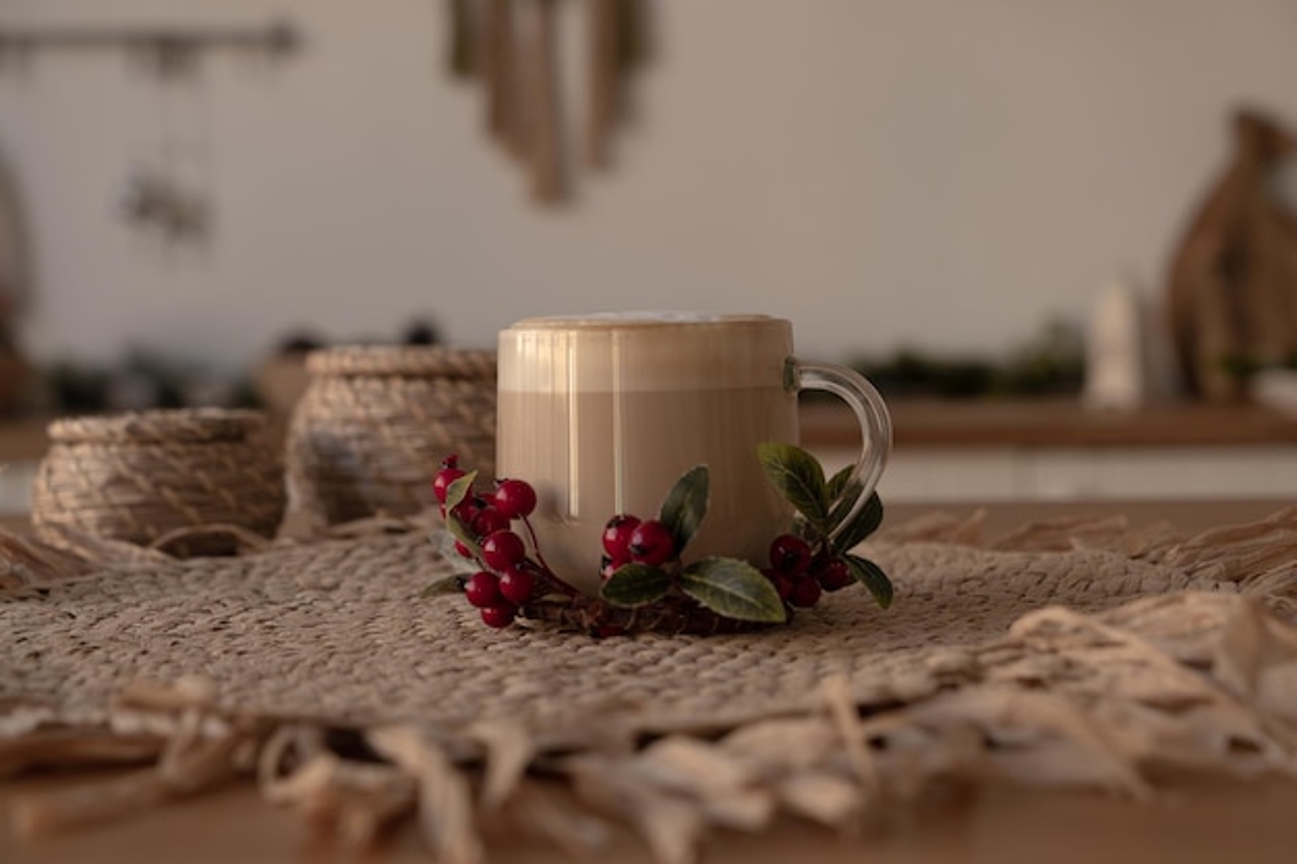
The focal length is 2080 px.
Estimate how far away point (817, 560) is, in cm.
61.3
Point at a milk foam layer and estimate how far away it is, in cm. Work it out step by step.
Location: (643, 353)
Opposite edges: (500, 357), (792, 349)
Apparent size = √((792 - 500)² + (357 - 349)²) = 292 px
Physical size ≈ 8.5 cm
Depth = focal length · physical size / apparent size = 2080 · 8.5 / 292 = 60.5 cm
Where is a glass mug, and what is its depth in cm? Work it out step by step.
Location: (661, 425)
Opposite edges: (496, 438), (889, 417)
Apparent size = √((889 - 496)² + (438 - 417)²) = 394 px
Physical size ≈ 11.5 cm
Depth = focal length · physical size / apparent size = 2080 · 11.5 / 394 = 60.7 cm
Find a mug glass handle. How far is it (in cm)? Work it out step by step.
Location: (862, 413)
Opposite edges: (823, 363), (877, 483)
Apparent size = √((877 - 823)² + (483 - 363)²) = 132 px
Physical size ≈ 4.0 cm
Depth = focal length · physical size / apparent size = 2080 · 4.0 / 132 = 63.0 cm
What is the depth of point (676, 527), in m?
0.582
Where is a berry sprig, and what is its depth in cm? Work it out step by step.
Location: (657, 556)
Opposite edges: (463, 556), (873, 564)
Apparent size = √((873 - 463)² + (564 - 556)²) = 410 px
Physical size ≈ 11.8 cm
Depth = focal length · physical size / apparent size = 2080 · 11.8 / 410 = 59.9 cm
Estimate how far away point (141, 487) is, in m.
0.763
